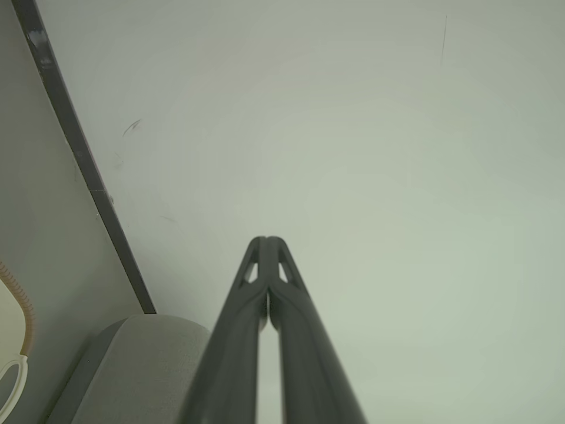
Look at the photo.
What's the depth of point column 278, row 68 in this frame (cm)?
65.6 cm
Would you say point column 71, row 20 is behind point column 392, row 231, depth-wise, from the camera's view?
No
please estimate depth for point column 313, row 20
(in cm)
61.3 cm
If I'm looking through this camera, how far away is point column 162, row 201 (cm)?
81.8 cm
Can you measure point column 292, row 191 to point column 71, row 20 (cm)?
63.5 cm
How far would I have to move to get from point column 162, row 201 to point column 392, row 231 in a straight line (cm)?
67.5 cm
